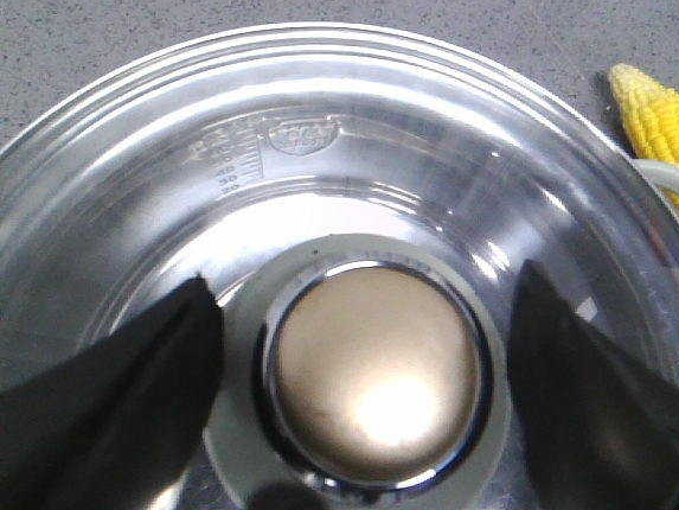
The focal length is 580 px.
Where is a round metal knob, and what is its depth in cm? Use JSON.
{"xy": [377, 370], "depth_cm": 10.6}
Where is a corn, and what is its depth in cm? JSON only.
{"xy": [667, 129], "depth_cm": 33.4}
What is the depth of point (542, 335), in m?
0.10
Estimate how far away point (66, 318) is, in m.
0.19
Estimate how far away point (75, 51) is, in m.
0.34
